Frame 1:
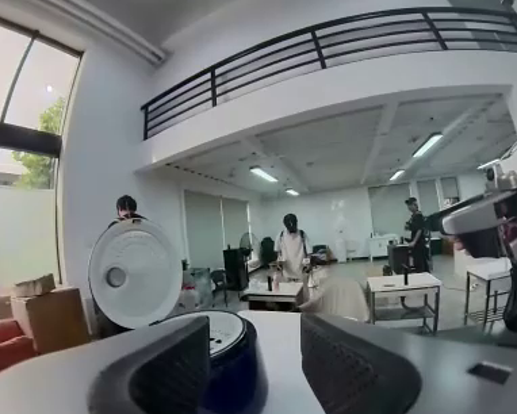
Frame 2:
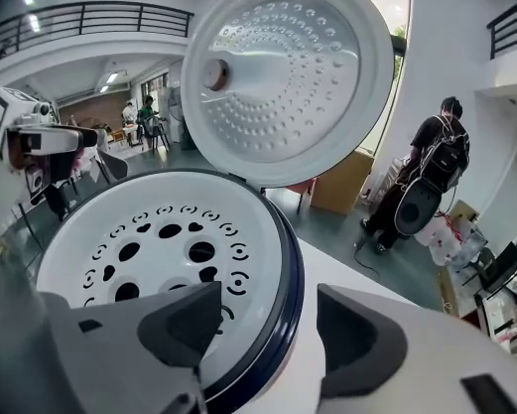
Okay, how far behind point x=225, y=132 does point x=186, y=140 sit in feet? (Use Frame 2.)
11.0

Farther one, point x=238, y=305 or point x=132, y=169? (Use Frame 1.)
point x=238, y=305

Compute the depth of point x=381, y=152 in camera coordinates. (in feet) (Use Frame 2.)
6.1

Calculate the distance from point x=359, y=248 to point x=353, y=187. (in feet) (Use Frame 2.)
2.3

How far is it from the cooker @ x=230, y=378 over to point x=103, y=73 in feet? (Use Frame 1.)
14.4

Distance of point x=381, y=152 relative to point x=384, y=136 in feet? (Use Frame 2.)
0.8

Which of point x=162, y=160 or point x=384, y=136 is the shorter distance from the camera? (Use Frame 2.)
point x=384, y=136

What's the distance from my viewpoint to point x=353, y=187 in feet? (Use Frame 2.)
5.0

